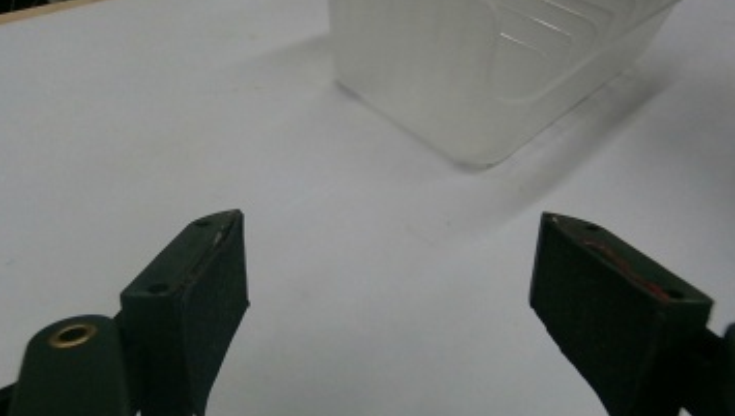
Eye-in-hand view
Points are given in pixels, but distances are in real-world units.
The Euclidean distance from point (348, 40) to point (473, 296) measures 15.9 cm.
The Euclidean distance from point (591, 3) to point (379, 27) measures 18.4 cm.
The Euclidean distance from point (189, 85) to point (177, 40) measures 6.2 cm.
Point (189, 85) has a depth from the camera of 28.4 cm.
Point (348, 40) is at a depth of 25.9 cm.
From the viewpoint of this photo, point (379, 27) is 23.5 cm away.
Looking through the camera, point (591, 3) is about 32.6 cm away.
